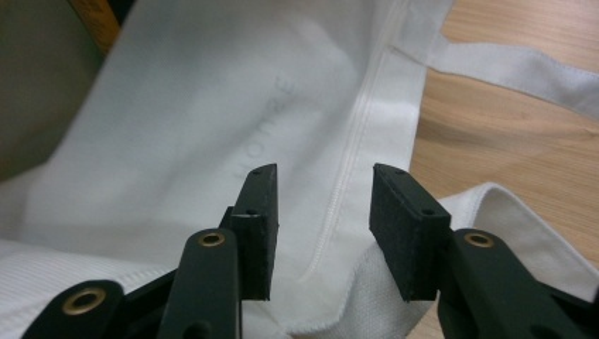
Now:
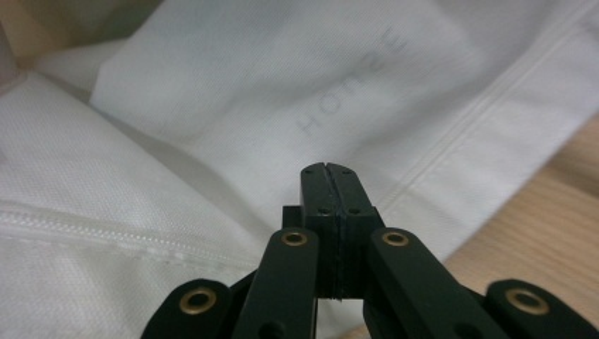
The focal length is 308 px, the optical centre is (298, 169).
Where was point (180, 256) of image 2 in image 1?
out of view
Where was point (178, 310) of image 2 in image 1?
on the gripper
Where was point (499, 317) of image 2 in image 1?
on the gripper
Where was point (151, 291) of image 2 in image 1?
out of view
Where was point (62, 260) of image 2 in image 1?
out of view
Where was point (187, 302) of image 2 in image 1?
on the gripper
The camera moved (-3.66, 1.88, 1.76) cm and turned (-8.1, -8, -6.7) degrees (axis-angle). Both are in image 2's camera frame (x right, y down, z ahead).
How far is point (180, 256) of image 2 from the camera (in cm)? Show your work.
Same point in image 1: out of view, so can't triangulate
Estimated depth ≈ 11.9 cm
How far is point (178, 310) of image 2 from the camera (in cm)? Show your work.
Same point in image 1: it moves with the camera, so can't triangulate
Estimated depth ≈ 5.2 cm
